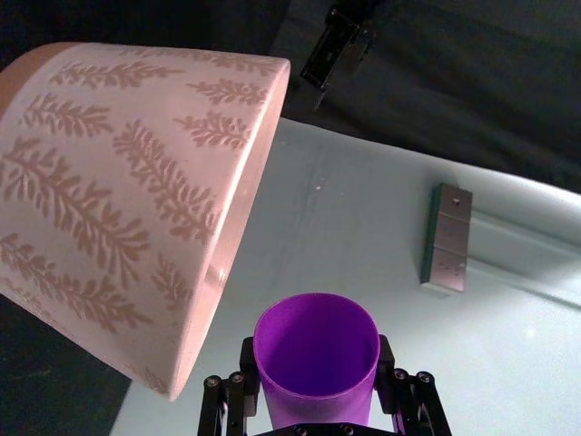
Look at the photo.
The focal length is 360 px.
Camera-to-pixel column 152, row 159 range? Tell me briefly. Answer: Around 8.5 cm.
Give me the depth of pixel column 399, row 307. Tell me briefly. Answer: 80.3 cm from the camera.
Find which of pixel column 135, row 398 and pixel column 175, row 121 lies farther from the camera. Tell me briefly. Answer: My answer is pixel column 135, row 398.
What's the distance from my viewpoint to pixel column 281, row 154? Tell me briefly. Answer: 88.4 cm.
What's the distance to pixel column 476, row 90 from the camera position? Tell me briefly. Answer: Looks like 79.6 cm.
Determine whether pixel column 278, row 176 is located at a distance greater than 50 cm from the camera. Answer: yes
